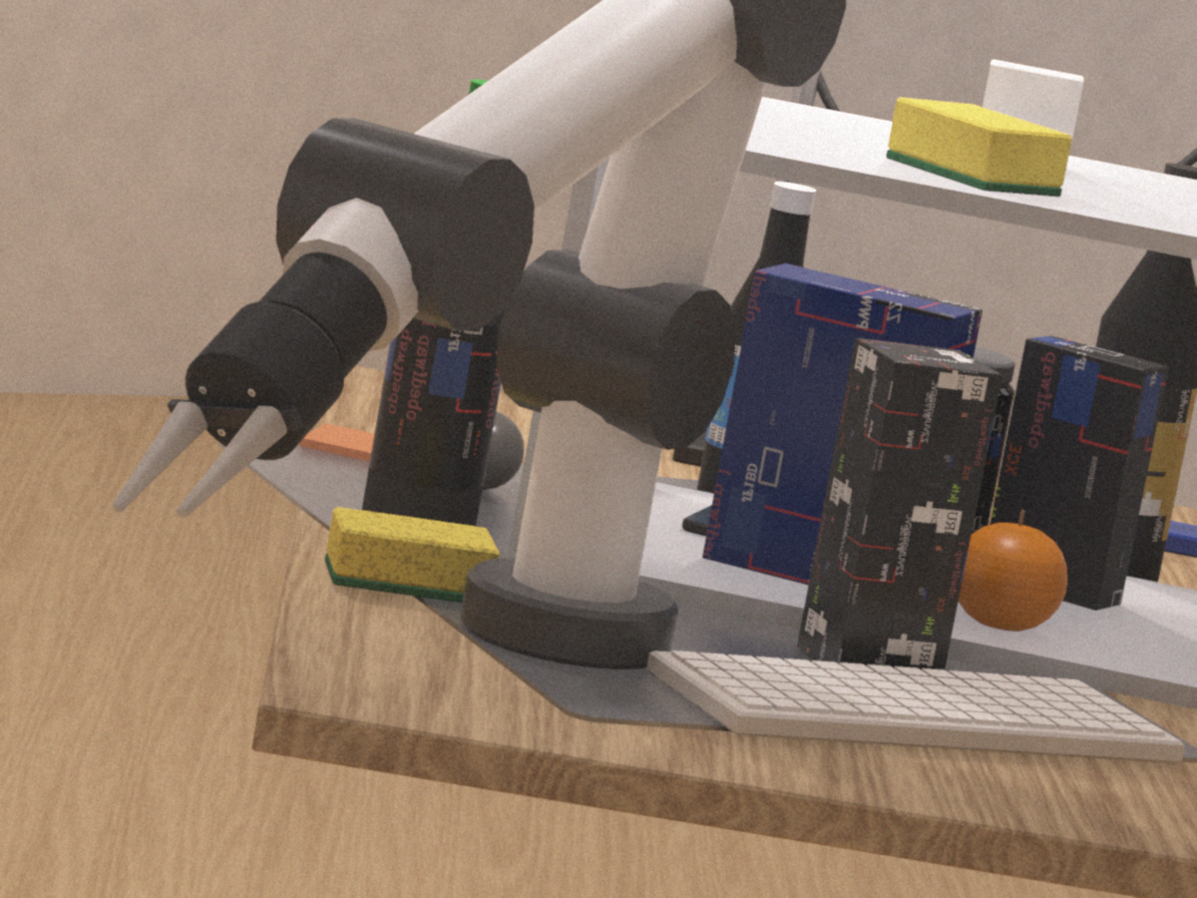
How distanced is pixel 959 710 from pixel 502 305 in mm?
394

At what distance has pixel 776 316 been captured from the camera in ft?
10.287

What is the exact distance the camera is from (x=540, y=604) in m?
2.869

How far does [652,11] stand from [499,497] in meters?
0.591

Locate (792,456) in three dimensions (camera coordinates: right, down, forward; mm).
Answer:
(127, 5, 3142)

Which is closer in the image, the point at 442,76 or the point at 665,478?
the point at 665,478

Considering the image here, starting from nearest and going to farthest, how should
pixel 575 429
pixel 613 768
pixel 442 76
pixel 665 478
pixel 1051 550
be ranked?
pixel 613 768
pixel 575 429
pixel 1051 550
pixel 665 478
pixel 442 76

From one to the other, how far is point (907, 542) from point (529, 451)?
274 millimetres

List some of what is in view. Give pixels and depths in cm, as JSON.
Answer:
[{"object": "keyboard", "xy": [911, 706], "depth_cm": 285.0}]

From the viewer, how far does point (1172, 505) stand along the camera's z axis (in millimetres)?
3397

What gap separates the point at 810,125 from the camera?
10.600 ft

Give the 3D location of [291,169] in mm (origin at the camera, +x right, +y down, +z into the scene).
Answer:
(-171, -156, 2683)

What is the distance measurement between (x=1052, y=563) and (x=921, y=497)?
17.7 centimetres

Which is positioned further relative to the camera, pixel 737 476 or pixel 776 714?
pixel 737 476

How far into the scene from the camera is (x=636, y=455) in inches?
113.46

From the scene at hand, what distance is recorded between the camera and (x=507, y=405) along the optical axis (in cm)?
368.2

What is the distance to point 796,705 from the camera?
280.0 cm

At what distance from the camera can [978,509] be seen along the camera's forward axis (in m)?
3.245
